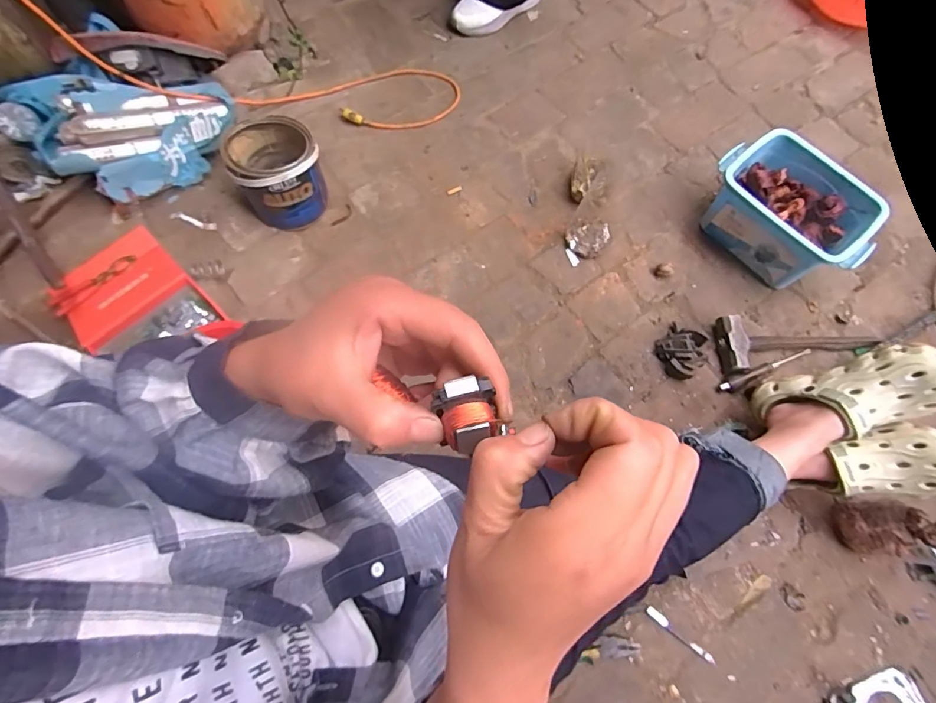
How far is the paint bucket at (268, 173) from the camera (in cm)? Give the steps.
Edges: (273, 115), (274, 228)
True size ≈ 22.3 cm
Size in the image = √((274 - 273)² + (228 - 115)²) = 113 px
Focal length ≈ 470 px
Distance = focal length × true size / size in the image = 470 × 22.3 / 113 = 92.8 cm
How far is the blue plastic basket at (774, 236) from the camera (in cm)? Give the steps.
Edges: (719, 162), (861, 265)
True size ≈ 34.0 cm
Size in the image = √((861 - 719)² + (265 - 162)²) = 175 px
Distance = focal length × true size / size in the image = 470 × 34.0 / 175 = 91.3 cm
